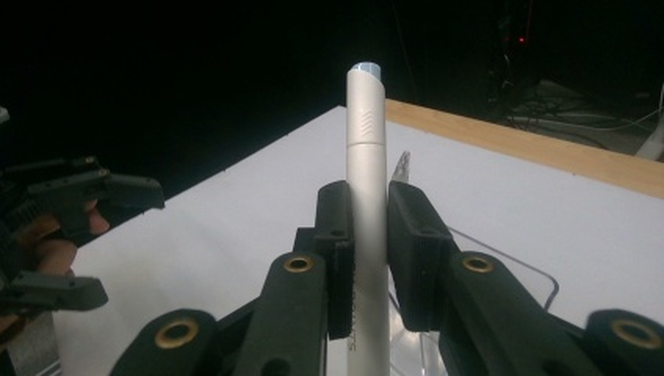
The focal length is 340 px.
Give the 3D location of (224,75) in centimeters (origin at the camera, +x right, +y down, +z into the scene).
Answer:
(-28.3, -29.4, 89.4)

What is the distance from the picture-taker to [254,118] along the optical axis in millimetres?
980

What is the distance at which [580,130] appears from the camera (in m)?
1.62

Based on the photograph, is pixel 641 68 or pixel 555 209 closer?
pixel 555 209

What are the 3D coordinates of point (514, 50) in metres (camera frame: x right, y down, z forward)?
(0.967, -0.725, 1.792)

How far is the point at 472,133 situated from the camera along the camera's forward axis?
20.53 inches

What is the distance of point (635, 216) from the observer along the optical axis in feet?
1.05

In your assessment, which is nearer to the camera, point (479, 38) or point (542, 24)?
point (479, 38)

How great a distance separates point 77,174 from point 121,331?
0.514 ft

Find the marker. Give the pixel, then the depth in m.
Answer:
(365, 157), 0.088 m

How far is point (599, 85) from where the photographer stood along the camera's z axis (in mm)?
1563

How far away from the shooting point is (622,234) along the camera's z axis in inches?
12.12

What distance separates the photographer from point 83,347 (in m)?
0.31

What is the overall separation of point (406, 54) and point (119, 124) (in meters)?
1.10

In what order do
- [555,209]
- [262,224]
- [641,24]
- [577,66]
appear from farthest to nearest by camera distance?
[577,66], [641,24], [262,224], [555,209]

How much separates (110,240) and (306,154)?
0.944 ft

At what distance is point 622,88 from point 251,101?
1593mm

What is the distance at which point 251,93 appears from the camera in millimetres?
964
